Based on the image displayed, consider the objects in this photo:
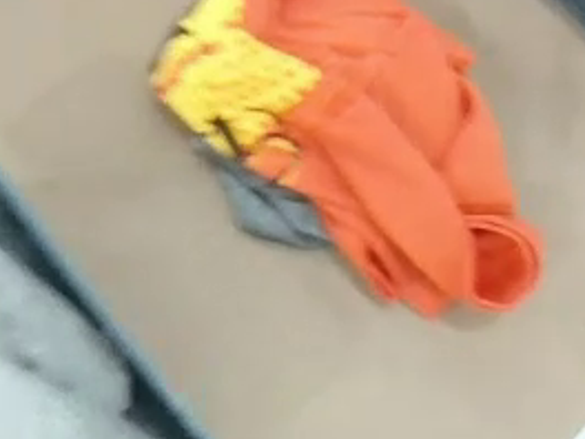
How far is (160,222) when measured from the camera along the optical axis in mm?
592

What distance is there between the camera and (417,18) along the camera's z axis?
0.57 metres

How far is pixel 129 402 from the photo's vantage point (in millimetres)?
548

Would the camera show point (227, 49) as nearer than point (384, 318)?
Yes

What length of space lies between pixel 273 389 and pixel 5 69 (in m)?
0.34

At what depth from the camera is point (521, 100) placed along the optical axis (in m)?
0.63

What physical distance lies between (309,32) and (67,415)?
31.3 cm

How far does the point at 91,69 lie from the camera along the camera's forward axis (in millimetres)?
627

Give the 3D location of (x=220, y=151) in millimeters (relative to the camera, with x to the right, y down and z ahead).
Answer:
(-52, -49, 582)

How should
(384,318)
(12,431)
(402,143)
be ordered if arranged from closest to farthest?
(12,431) < (402,143) < (384,318)

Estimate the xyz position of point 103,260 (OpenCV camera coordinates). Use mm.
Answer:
(-139, 29, 581)

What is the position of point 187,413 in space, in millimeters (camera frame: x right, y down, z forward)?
(-57, 107, 432)

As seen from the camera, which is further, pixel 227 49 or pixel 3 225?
pixel 3 225

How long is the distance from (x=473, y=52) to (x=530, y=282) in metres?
0.21

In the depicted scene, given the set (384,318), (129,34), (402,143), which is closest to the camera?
(402,143)

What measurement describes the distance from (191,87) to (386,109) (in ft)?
0.45

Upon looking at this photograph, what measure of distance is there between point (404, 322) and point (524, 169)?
0.516 ft

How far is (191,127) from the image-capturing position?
614mm

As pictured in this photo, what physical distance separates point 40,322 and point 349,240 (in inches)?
8.51

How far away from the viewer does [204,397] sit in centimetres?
55.6

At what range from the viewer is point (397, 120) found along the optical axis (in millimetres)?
546

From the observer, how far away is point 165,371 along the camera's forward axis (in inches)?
22.04
